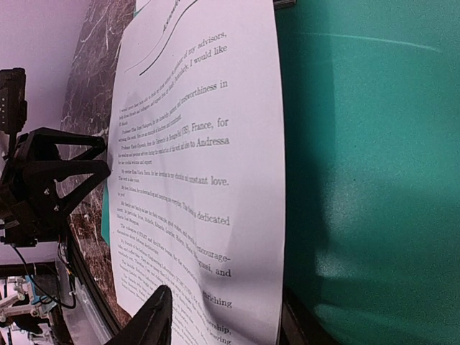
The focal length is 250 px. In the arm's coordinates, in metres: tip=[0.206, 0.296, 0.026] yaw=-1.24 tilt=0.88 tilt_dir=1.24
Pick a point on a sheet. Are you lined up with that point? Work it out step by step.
Sheet: pixel (194, 180)
Going straight down, the gripper lands at: (228, 296)
Offset right in the image ≈ -0.022 m
Offset up in the image ≈ 0.049 m
Image right, in the arm's axes = (cos(yaw), sin(yaw)) = (cos(-1.24), sin(-1.24)) = (0.325, -0.946)
Image up, in the arm's axes = (-sin(yaw), cos(yaw)) = (0.946, 0.325)
Move = offset right · image right + offset up · image up = -0.022 · (0.325, -0.946) + 0.049 · (0.946, 0.325) = (0.039, 0.037) m
Target = tip + move = (0.206, 0.296) + (0.039, 0.037) = (0.245, 0.333) m
Length of the move = √(0.039² + 0.037²) = 0.054 m
Lined up (within 0.02 m)? 0.054 ≥ 0.02, so no
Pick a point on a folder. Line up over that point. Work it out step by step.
Folder: pixel (373, 180)
Going straight down, the gripper lands at: (228, 296)
Offset right in the image ≈ 0.052 m
Offset up in the image ≈ 0.048 m
Image right, in the arm's axes = (cos(yaw), sin(yaw)) = (cos(-1.24), sin(-1.24)) = (0.325, -0.946)
Image up, in the arm's axes = (-sin(yaw), cos(yaw)) = (0.946, 0.325)
Move = offset right · image right + offset up · image up = 0.052 · (0.325, -0.946) + 0.048 · (0.946, 0.325) = (0.062, -0.034) m
Target = tip + move = (0.206, 0.296) + (0.062, -0.034) = (0.268, 0.262) m
Length of the move = √(0.062² + (-0.034)²) = 0.071 m
Lined up already (within 0.02 m)? 0.071 ≥ 0.02, so no
